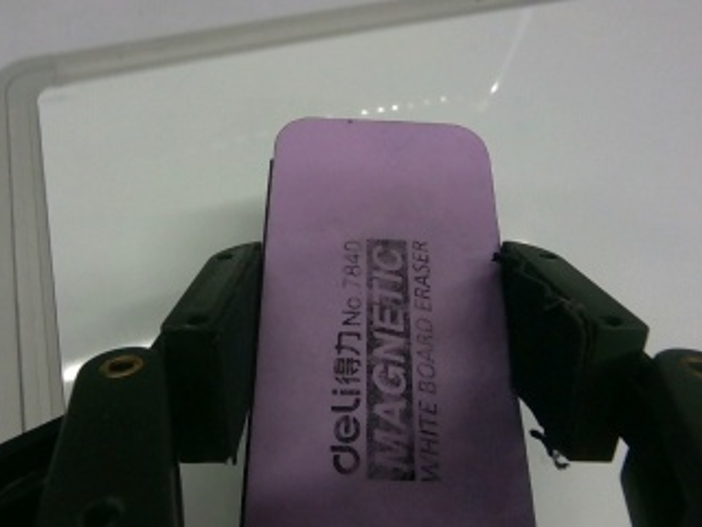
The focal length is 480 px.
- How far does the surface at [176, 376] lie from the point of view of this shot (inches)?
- 2.6 in
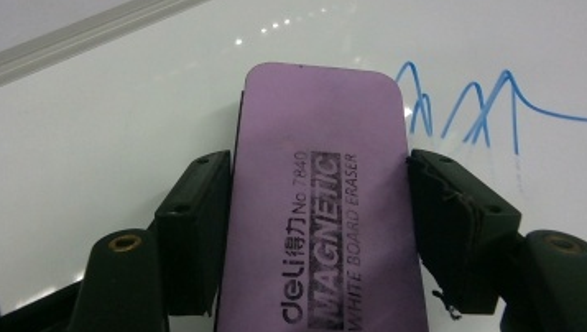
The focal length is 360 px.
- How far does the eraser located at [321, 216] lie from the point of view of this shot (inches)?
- 3.3 in
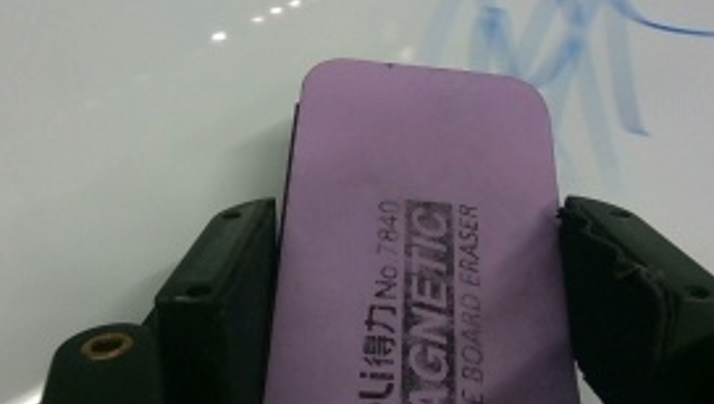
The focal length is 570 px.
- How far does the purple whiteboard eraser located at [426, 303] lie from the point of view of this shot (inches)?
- 3.3 in
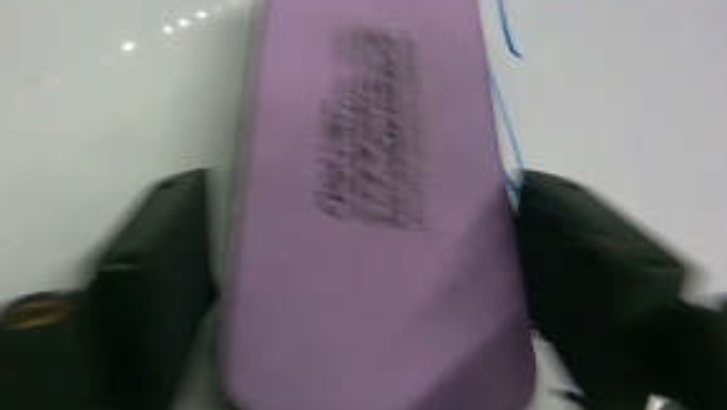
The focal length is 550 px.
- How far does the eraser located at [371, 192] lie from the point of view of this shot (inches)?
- 3.6 in
